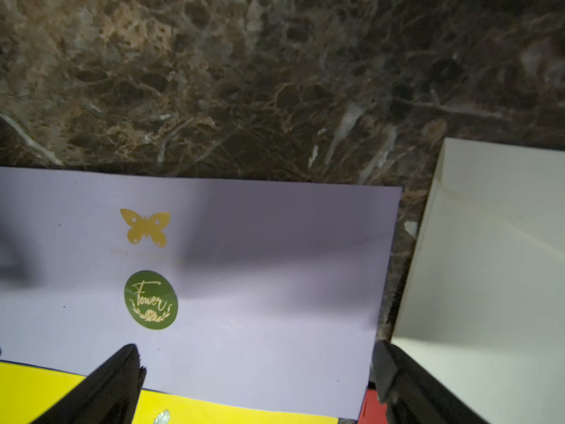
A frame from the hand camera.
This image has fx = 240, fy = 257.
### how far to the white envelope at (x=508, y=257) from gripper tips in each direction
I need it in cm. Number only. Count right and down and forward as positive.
10.2, -3.2, 1.8

